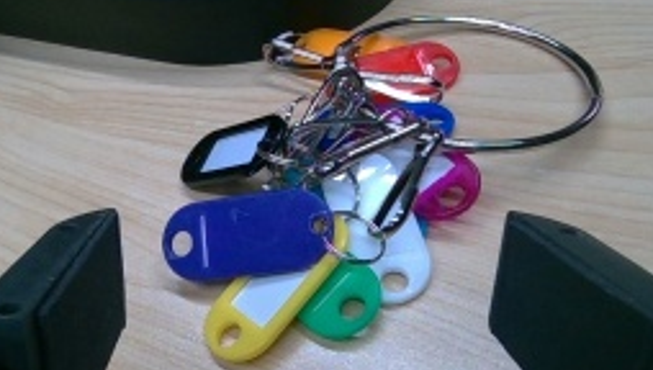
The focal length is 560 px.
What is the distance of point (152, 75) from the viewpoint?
0.752ft

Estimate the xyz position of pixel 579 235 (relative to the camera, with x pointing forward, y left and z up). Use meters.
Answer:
(0.091, -0.039, -0.008)

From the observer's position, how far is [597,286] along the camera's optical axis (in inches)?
3.01

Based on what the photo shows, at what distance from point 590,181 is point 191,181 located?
0.382ft

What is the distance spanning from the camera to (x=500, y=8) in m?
0.238

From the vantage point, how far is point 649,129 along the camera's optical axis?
0.593ft

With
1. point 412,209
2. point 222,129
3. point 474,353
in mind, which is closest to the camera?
point 474,353

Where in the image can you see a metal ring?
(327, 232)

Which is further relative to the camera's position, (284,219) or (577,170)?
(577,170)

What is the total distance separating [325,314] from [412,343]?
2.2 centimetres

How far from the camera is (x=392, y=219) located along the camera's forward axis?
0.146 m

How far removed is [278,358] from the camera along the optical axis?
5.30 inches

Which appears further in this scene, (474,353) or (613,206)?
(613,206)

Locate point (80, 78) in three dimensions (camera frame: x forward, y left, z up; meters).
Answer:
(0.234, 0.106, 0.046)

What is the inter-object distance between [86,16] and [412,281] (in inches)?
7.20

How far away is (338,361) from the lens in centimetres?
13.3

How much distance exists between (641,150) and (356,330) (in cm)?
10.3

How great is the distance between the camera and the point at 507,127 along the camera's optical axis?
0.187 m
